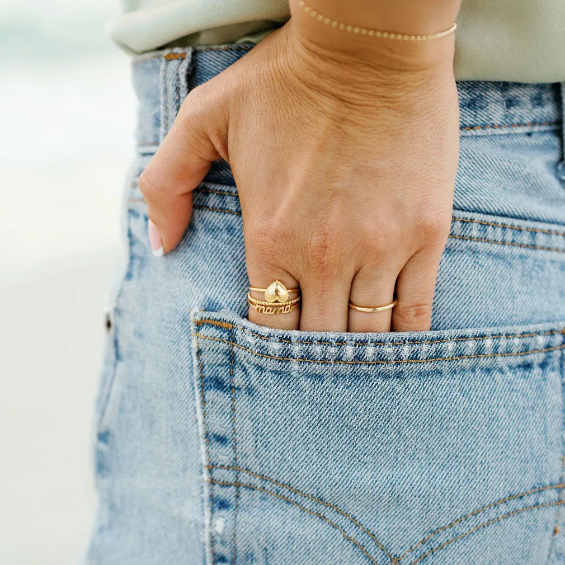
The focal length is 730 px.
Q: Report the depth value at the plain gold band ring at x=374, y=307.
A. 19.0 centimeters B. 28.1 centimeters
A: B
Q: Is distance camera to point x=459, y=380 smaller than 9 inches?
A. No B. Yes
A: A
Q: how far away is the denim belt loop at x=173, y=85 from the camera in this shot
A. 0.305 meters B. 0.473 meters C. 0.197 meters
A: A
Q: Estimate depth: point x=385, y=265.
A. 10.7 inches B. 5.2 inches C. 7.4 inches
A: A
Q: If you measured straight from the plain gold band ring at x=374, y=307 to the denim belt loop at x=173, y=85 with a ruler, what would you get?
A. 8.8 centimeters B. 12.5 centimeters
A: B
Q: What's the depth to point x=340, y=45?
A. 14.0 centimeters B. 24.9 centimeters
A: B
